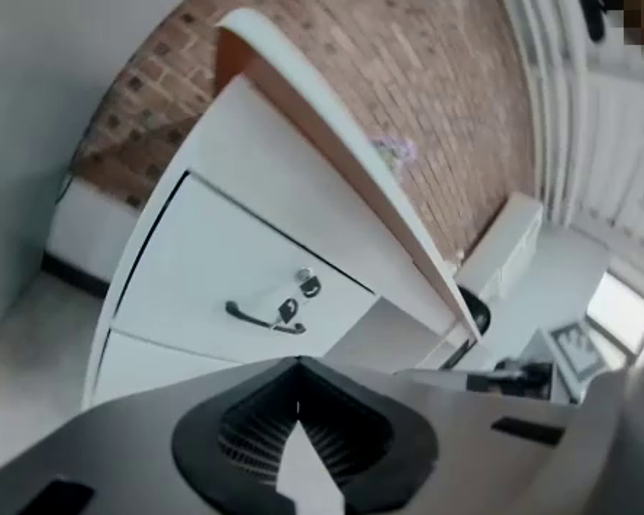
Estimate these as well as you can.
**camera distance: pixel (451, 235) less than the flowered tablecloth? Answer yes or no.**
I'd need a view that shows the flowered tablecloth, and this one doesn't.

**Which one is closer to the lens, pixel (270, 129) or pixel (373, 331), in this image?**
Pixel (270, 129).

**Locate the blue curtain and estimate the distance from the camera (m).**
There isn't a blue curtain in this view.

